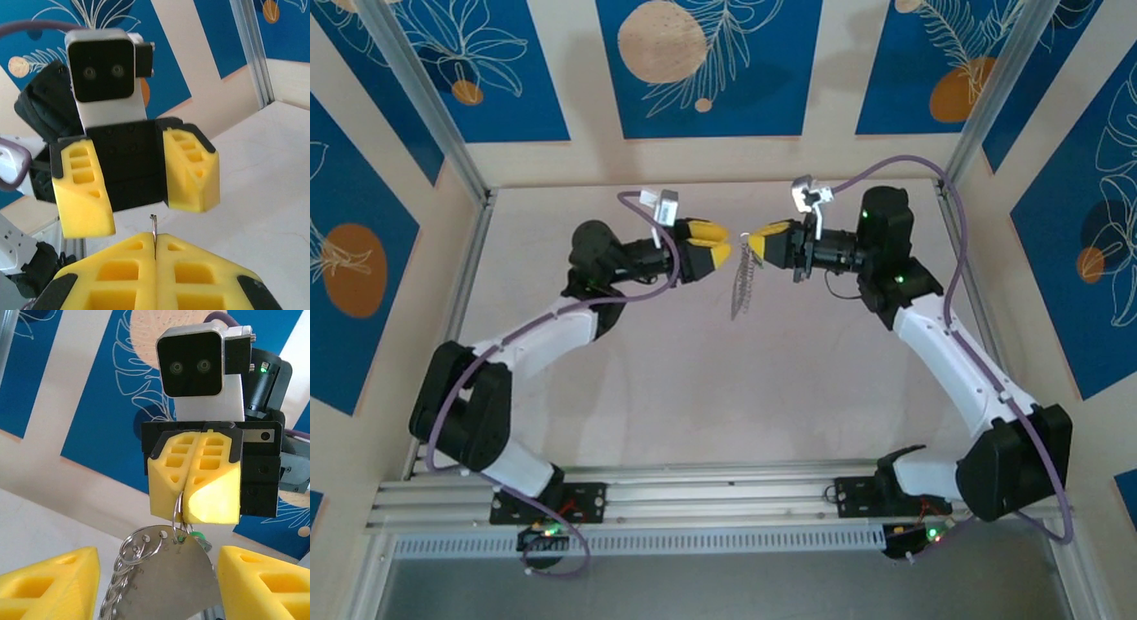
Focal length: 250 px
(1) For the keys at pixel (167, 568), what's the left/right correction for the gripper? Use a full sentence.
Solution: The off-center distance of the keys at pixel (167, 568) from the gripper centerline is 0.4 cm right.
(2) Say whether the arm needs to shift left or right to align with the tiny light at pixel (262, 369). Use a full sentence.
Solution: Relative to the end effector, the tiny light at pixel (262, 369) falls on the right.
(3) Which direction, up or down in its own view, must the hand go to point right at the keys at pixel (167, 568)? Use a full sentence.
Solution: In image space, the end effector points at the keys at pixel (167, 568) after moving down.
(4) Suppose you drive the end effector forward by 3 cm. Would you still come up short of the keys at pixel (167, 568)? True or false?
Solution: false
